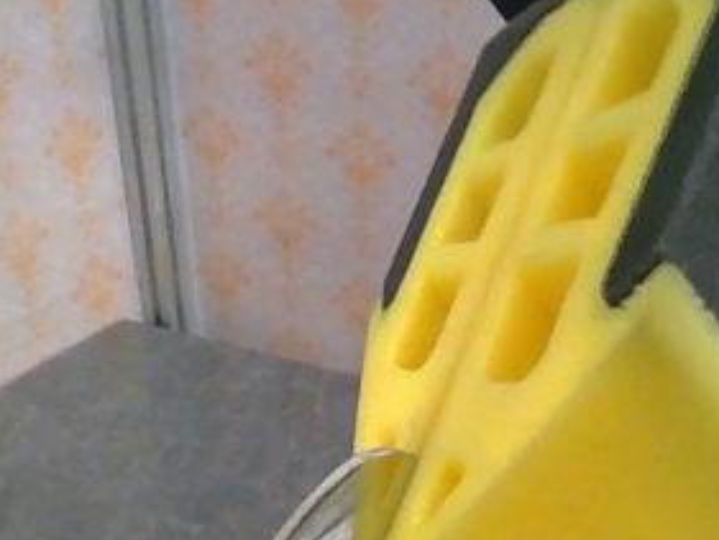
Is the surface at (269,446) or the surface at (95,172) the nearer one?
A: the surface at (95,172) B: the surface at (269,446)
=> B
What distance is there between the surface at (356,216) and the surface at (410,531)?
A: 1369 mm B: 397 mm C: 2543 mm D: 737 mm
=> D
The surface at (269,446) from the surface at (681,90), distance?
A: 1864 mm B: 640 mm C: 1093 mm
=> B
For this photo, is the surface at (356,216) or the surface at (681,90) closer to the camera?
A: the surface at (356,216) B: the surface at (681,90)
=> B
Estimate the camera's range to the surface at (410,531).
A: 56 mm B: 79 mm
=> B
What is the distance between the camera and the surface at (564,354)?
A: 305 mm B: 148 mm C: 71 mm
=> C
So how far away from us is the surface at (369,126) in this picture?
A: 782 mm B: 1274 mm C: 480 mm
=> A
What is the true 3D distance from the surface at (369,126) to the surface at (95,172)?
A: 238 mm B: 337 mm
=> A
